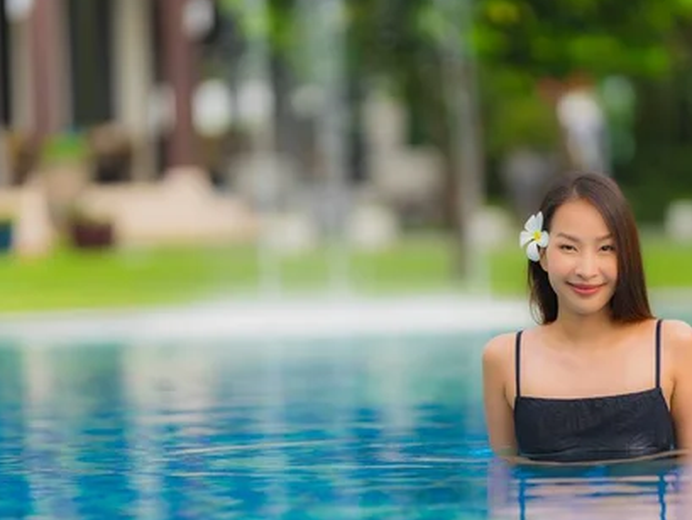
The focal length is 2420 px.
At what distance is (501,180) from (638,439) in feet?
150

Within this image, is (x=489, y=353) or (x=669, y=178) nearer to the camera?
(x=489, y=353)

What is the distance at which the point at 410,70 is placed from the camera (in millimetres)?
33706

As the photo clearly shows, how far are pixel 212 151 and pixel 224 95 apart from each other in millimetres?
10217

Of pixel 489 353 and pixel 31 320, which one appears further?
pixel 31 320

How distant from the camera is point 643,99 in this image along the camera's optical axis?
161 ft

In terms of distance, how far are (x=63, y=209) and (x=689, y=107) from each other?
13.3 m

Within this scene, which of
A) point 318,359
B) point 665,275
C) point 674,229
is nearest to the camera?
point 318,359

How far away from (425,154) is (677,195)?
10201mm

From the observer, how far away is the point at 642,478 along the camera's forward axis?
361 inches

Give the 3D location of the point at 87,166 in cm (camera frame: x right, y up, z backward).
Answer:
(-496, 178, -4650)

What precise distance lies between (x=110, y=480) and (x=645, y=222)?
128 ft

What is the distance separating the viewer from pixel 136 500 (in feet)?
32.4

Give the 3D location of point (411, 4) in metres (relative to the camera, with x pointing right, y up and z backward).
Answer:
(0.90, 3.48, -32.96)

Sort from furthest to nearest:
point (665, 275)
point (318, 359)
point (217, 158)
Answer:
point (217, 158) → point (665, 275) → point (318, 359)

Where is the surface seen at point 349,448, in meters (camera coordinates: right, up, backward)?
(0.02, -0.93, -11.95)

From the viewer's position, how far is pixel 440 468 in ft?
35.2

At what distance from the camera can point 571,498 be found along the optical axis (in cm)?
895

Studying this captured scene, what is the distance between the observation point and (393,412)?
46.3 ft

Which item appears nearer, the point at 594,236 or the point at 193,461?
the point at 594,236

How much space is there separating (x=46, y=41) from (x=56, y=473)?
104 feet

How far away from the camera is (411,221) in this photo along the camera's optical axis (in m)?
56.8

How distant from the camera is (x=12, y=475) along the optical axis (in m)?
11.0
